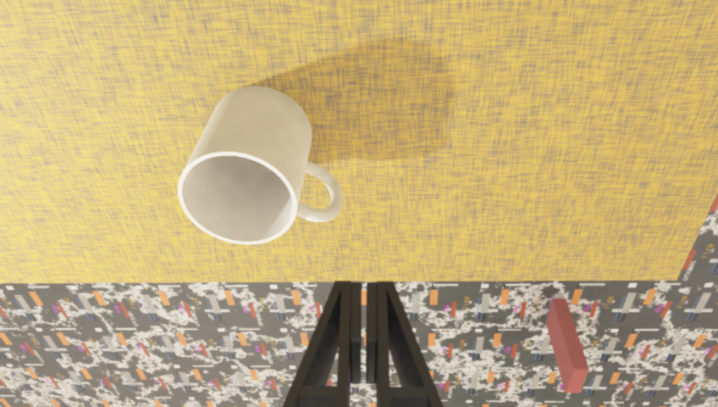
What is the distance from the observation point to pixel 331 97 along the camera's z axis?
427 millimetres

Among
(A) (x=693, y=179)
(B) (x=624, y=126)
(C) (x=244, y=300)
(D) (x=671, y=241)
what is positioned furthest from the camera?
(C) (x=244, y=300)

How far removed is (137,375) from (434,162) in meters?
2.027

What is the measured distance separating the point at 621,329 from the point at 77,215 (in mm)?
1770

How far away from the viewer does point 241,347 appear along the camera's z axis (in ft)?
6.420

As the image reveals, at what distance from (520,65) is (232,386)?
6.613 feet

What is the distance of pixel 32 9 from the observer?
39.3cm

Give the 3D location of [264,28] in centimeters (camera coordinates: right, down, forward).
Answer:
(-7.0, -13.0, 39.4)

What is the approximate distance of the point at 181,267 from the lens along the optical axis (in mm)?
563

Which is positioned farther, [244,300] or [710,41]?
[244,300]

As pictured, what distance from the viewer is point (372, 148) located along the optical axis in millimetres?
457

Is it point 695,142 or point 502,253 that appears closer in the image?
point 695,142

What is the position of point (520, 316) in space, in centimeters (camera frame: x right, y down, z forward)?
(53.9, 37.8, 177.5)

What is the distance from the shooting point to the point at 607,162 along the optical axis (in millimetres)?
455

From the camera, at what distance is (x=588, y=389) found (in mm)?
2027

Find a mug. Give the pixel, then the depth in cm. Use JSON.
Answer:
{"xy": [247, 185], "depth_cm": 45.5}

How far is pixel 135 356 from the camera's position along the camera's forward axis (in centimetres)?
202.6

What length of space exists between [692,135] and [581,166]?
0.287 feet
